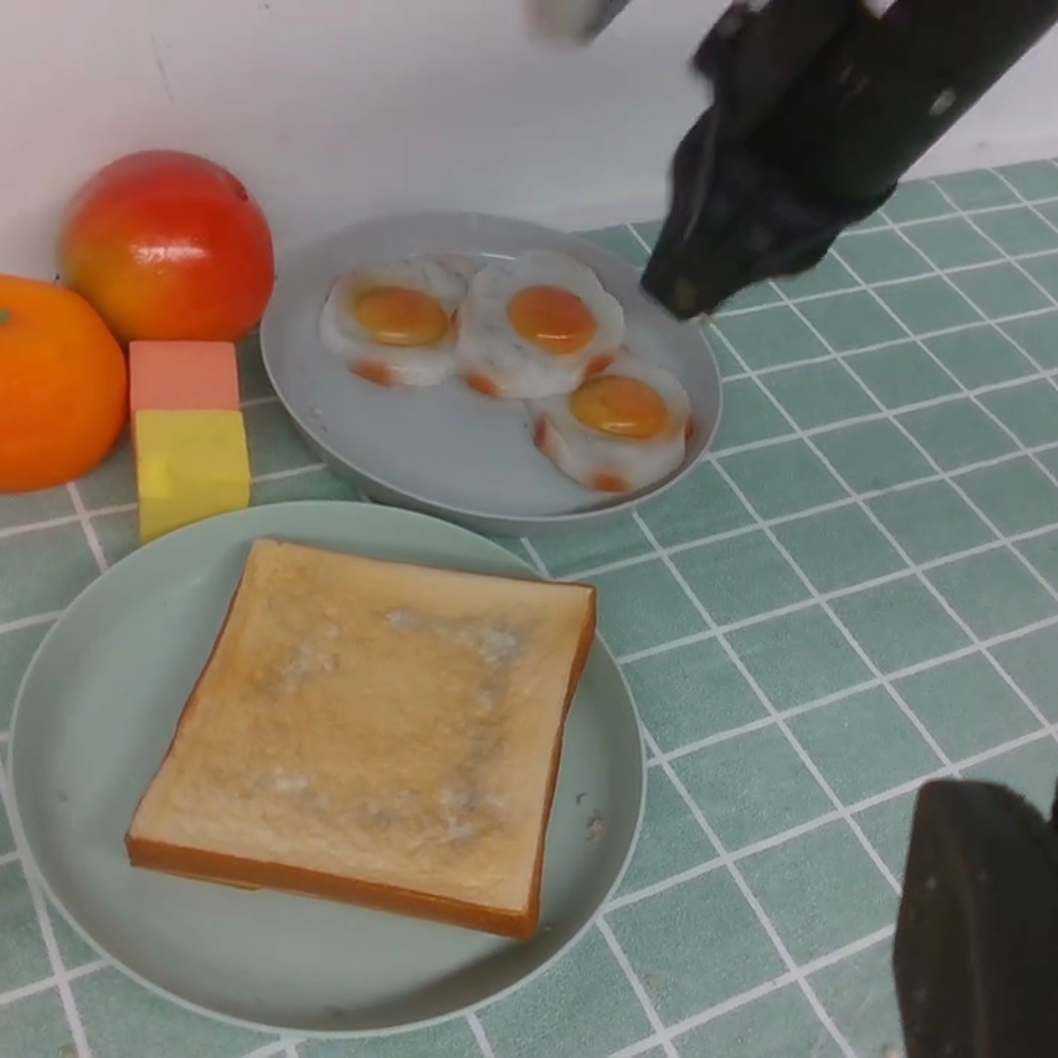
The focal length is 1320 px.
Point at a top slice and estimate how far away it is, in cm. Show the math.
Location: (356, 776)
Edge pixels: (193, 694), (557, 762)
Apparent size = √((557 - 193)² + (762 - 694)²) = 370 px
Actual size ≈ 10.4 cm
Depth = focal length · actual size / apparent size = 1320 · 10.4 / 370 = 37.1 cm
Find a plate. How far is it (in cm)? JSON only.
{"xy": [291, 964], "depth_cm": 35.7}
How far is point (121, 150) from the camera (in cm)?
50.3
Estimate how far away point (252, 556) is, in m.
0.41
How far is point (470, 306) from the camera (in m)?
0.55
